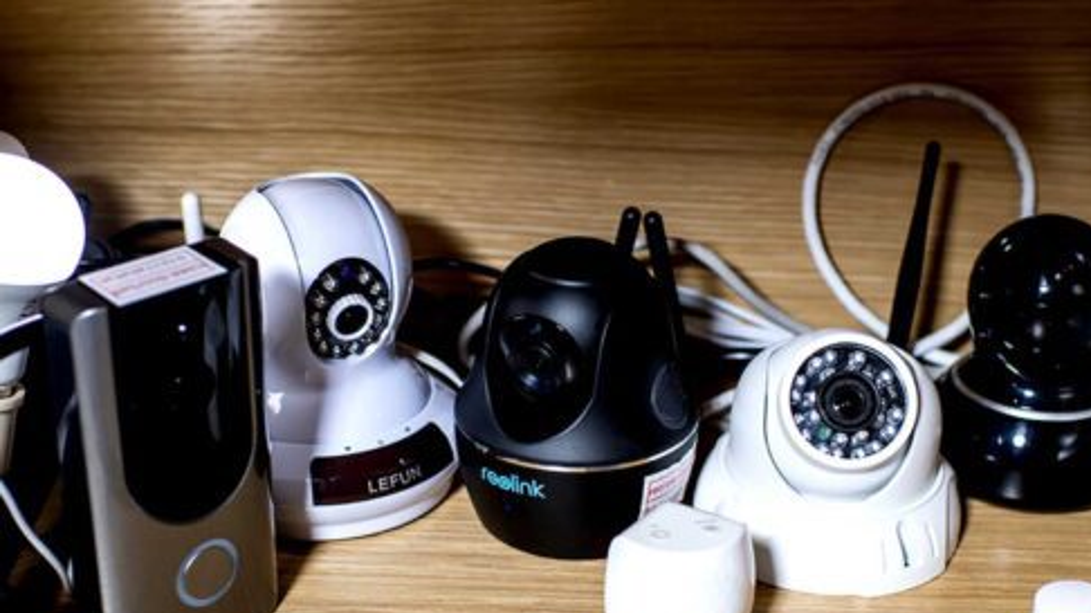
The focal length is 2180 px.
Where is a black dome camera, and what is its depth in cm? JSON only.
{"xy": [578, 394], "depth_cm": 86.5}
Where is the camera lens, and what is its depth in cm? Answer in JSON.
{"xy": [847, 400], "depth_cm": 87.9}
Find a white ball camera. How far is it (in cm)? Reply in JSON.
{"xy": [340, 362], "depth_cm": 89.8}
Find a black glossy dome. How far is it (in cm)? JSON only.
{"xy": [1047, 295], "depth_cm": 89.8}
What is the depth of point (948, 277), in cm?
104.9
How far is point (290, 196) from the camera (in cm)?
88.0
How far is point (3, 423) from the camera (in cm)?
82.6
